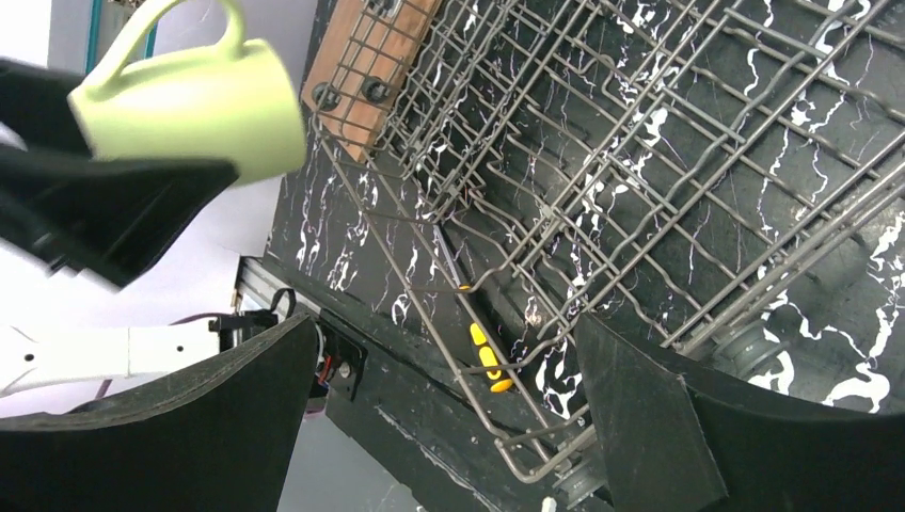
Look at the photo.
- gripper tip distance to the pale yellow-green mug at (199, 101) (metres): 0.182
